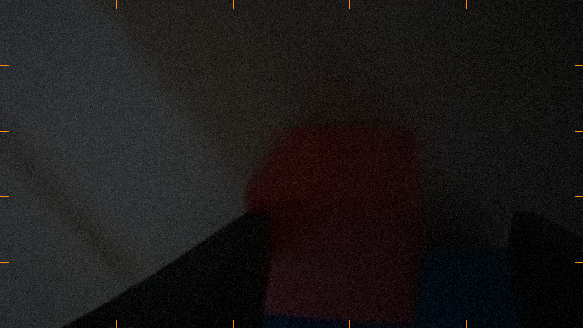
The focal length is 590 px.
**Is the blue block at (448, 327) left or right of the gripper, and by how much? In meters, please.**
0.011 m to the right, roughly.

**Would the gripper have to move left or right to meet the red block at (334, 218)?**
For the red block at (334, 218), it's left.

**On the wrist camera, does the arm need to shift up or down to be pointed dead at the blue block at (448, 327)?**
That's a move down.

